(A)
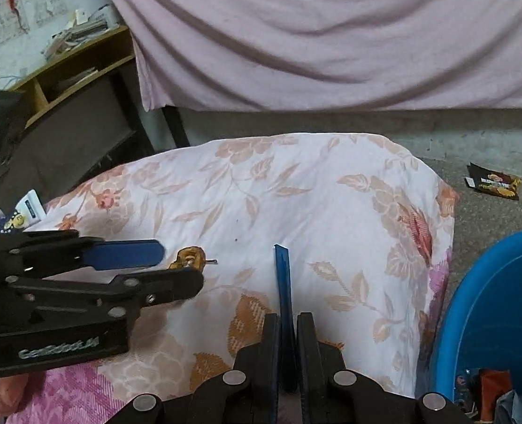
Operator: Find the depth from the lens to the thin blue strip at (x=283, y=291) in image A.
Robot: 132 millimetres.
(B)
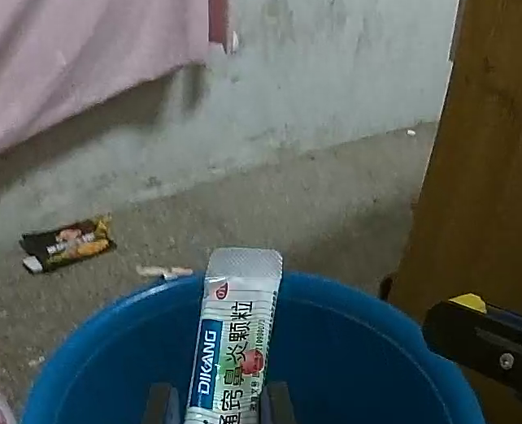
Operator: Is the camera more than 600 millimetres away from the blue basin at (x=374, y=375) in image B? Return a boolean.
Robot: False
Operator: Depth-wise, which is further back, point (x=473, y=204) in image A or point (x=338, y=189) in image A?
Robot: I think point (x=473, y=204) in image A.
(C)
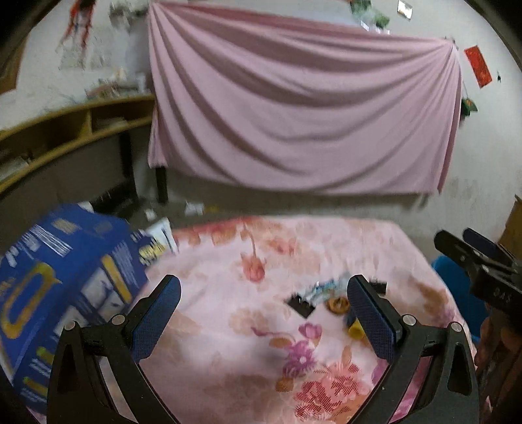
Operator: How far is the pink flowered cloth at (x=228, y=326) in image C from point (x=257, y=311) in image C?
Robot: It's about 31 millimetres.
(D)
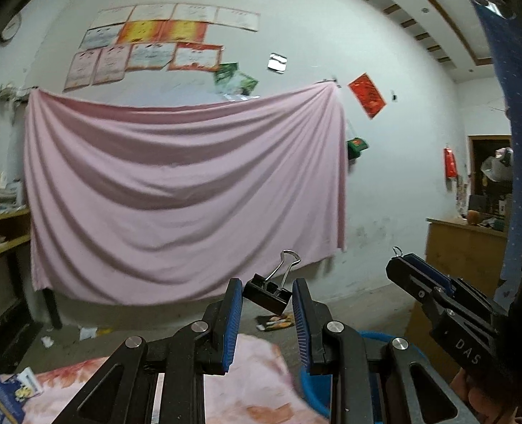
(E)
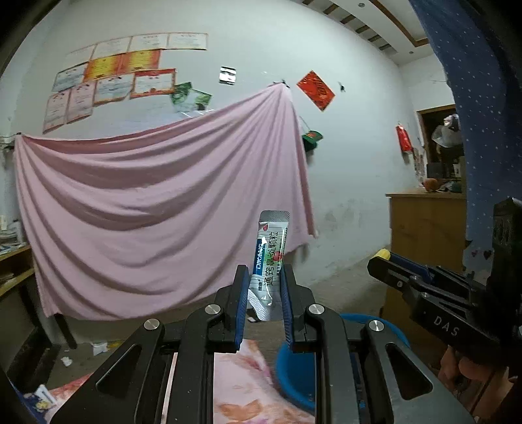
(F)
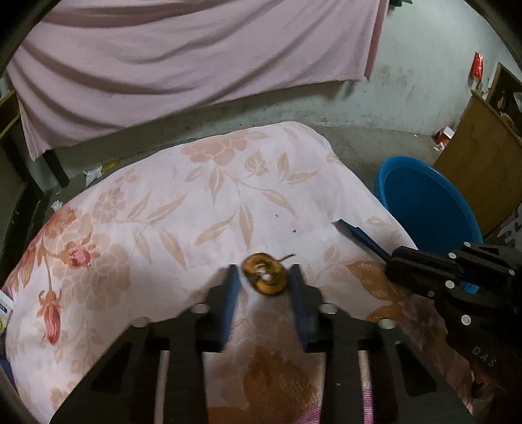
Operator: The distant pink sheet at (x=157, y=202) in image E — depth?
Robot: I'd estimate 896 millimetres.
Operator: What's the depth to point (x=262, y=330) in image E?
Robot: I'd say 1024 millimetres.
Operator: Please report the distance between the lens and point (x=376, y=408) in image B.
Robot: Approximately 328 millimetres.
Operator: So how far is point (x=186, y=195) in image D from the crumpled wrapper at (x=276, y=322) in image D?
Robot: Approximately 872 millimetres.
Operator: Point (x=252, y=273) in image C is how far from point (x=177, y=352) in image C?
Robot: Roughly 118 millimetres.
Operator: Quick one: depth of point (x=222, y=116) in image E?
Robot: Depth: 1035 millimetres.
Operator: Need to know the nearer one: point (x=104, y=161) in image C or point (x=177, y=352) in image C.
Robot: Point (x=177, y=352) in image C.
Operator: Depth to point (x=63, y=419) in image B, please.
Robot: The depth is 255 millimetres.
